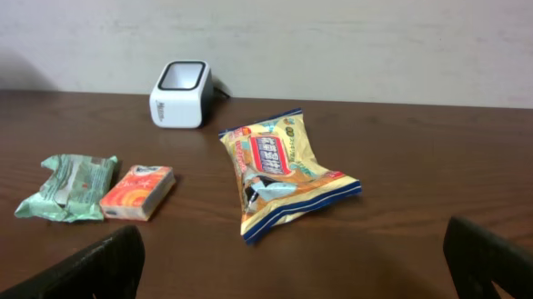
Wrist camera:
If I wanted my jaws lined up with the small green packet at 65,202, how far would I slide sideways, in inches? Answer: For the small green packet at 65,202: 9.3 inches to the left.
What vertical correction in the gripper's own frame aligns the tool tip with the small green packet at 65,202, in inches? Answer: The TCP, moving up or down in the end effector's frame to center on the small green packet at 65,202, needs to go 4.5 inches down.
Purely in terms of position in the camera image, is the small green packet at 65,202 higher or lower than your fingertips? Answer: In the camera image, the small green packet at 65,202 appears higher than the fingertips.
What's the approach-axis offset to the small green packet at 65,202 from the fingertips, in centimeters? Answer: Around 18.0 centimeters to go.
